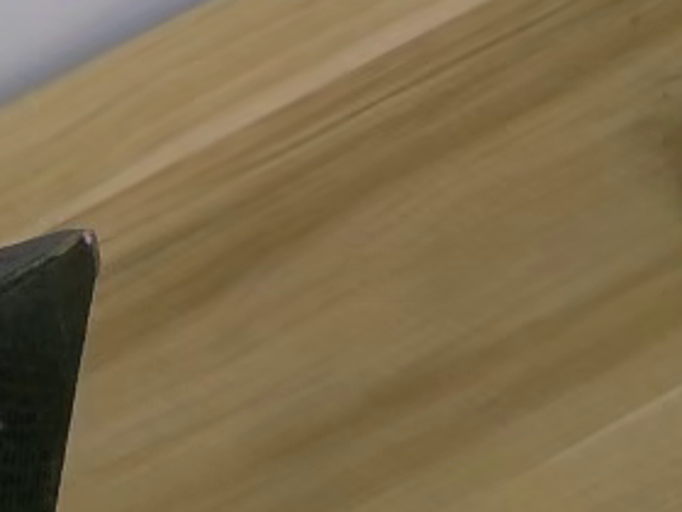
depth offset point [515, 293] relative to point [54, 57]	-2 inches.
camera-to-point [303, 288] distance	11 inches.
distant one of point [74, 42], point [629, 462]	Point [74, 42].
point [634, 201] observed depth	11 inches.
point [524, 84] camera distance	12 inches.
